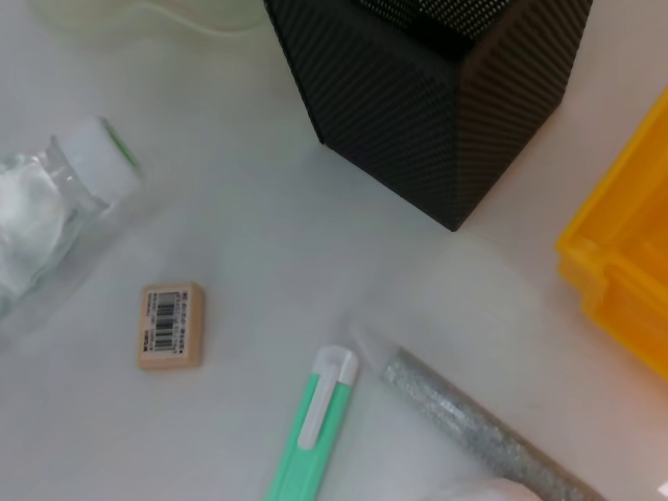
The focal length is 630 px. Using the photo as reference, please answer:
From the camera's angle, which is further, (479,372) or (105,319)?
(105,319)

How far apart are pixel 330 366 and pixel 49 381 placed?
113 millimetres

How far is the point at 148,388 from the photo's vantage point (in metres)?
0.243

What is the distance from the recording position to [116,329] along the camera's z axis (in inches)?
9.96

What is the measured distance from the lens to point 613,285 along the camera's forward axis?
0.572 feet

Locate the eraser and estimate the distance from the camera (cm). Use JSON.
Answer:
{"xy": [169, 327], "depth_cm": 23.7}

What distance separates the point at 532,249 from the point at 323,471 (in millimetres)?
111

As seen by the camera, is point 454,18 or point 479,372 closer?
point 479,372

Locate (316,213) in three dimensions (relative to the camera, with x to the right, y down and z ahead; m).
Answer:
(-0.010, -0.016, 0.257)

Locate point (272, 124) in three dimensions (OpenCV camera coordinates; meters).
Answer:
(-0.029, -0.055, 0.274)

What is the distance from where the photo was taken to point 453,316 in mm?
234

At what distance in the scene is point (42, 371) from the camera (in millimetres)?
252

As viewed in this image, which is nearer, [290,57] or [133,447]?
[290,57]

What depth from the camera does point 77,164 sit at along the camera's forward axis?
245 millimetres

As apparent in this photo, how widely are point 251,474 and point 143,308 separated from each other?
74 mm

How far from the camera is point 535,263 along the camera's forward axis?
23.6 cm

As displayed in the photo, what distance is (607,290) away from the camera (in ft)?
0.576

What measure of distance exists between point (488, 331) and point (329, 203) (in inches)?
3.19
